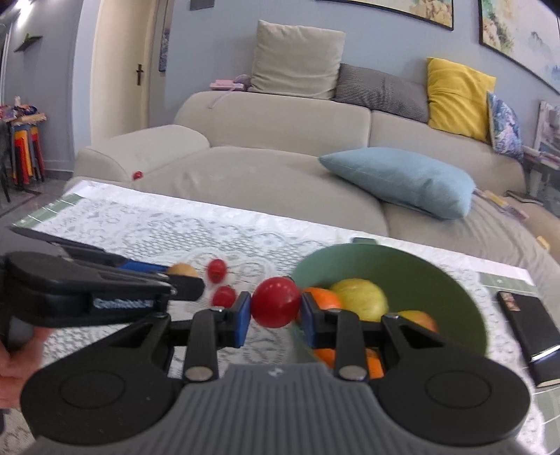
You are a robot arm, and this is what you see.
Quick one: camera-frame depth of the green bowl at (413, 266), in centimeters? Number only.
27.1

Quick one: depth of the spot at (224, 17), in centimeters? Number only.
110.9

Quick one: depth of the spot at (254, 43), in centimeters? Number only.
115.9

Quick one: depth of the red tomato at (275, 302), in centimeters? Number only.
13.2

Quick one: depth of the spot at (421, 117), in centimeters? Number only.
103.7

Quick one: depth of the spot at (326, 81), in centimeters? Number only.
111.4

